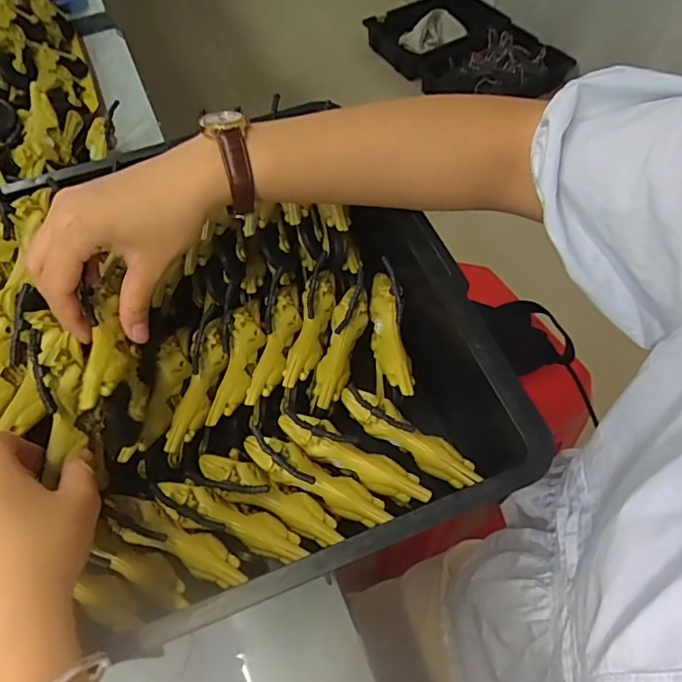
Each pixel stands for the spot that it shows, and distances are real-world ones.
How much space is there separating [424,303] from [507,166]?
0.114 meters

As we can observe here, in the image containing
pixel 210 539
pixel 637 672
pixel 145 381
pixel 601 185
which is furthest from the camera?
pixel 145 381

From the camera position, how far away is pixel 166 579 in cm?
30.3

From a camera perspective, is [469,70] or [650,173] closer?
[650,173]

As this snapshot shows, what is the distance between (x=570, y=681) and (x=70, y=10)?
2.847 ft

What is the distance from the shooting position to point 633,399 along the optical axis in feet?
0.977

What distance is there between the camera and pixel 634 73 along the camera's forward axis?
0.267m

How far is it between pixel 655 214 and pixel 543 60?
188.8 centimetres

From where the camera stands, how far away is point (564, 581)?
33.9 centimetres

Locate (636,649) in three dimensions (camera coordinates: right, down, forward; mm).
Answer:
(114, 119, 205)

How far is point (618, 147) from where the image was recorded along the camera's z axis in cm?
26.2

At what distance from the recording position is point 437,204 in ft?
1.138

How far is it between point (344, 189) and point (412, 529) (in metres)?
0.202

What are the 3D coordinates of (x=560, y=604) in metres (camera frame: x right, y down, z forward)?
(0.139, 0.167, 0.336)

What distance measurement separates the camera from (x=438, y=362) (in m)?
0.398

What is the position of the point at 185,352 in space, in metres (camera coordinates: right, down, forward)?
(-0.111, 0.008, 0.378)

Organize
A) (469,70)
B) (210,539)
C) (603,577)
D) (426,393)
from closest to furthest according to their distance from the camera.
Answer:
(603,577)
(210,539)
(426,393)
(469,70)

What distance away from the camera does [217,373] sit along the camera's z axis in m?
0.374

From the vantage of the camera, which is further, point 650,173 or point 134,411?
point 134,411

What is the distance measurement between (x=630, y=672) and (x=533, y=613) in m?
0.176

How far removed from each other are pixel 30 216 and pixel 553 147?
1.112 ft

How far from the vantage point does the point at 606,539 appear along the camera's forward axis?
0.242 meters

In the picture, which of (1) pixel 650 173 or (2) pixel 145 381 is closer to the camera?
(1) pixel 650 173
